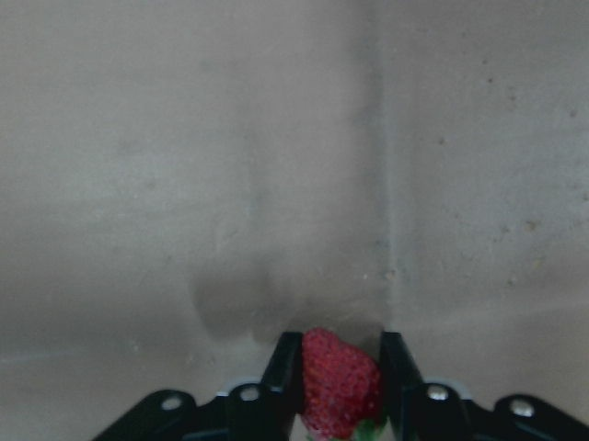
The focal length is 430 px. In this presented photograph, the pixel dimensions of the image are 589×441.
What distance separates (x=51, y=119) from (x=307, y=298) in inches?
3.75

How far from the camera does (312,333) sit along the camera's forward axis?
0.475 feet

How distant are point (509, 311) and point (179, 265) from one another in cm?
11.8

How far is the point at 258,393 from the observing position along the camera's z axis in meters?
0.11

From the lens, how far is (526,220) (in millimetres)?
149

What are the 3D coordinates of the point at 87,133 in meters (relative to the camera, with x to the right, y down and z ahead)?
(-0.063, -0.025, 0.125)

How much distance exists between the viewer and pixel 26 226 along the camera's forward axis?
130 mm

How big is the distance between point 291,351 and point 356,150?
6.5 centimetres

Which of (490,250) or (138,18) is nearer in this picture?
(138,18)

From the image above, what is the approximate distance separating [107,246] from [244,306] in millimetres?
47

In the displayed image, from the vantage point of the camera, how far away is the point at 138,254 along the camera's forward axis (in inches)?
5.36

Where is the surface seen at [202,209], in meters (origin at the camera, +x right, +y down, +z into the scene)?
(-0.031, -0.003, 0.135)

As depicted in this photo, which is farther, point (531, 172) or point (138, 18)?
point (531, 172)

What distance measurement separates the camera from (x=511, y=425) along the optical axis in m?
0.10

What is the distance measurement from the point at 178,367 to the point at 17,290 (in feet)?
0.18

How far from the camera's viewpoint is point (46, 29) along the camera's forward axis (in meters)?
0.12

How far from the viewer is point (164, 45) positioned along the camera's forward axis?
0.12 metres

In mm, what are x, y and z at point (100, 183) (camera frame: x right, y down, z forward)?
(-61, -11, 129)

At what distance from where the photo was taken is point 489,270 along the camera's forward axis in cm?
15.2

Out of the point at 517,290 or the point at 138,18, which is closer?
the point at 138,18

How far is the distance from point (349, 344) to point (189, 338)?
2.18 inches
